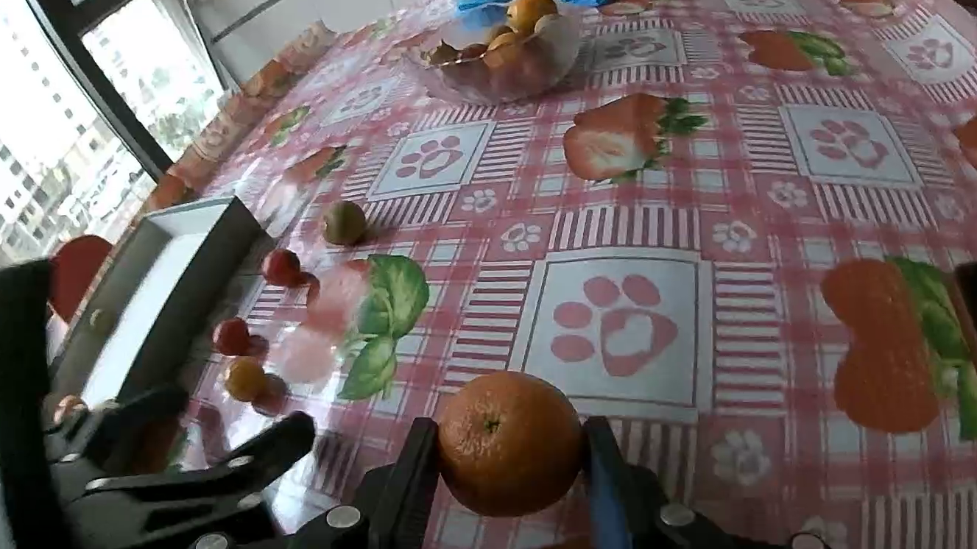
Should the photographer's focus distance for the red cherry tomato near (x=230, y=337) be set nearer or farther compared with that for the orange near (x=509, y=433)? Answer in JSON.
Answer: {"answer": "farther"}
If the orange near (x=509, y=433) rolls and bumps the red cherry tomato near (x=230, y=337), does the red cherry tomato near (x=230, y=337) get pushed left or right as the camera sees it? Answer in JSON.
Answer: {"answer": "left"}
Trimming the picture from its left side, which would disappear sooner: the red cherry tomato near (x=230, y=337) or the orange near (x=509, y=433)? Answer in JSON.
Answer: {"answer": "the red cherry tomato"}
